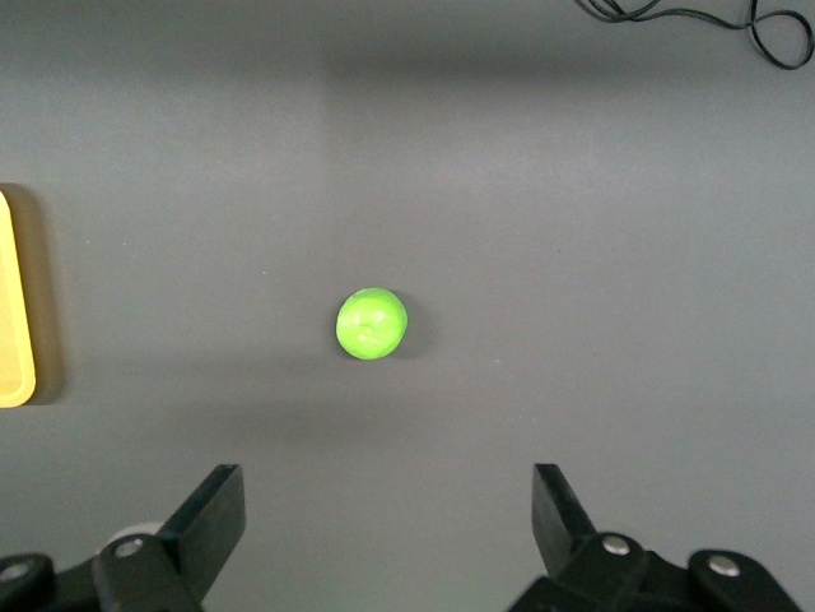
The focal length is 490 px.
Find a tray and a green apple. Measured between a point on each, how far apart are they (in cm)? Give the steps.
Tray: at (14, 370), depth ≈ 59.8 cm
Green apple: at (372, 325), depth ≈ 51.1 cm
Offset across the image ≈ 45.0 cm
Depth offset = 59.8 − 51.1 = 8.7 cm
Straight-line distance = √(offset across the image² + depth offset²) = √(45.0² + 8.7²) = 45.8 cm
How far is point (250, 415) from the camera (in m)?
0.606
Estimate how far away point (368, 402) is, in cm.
59.9
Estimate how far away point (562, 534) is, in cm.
11.8
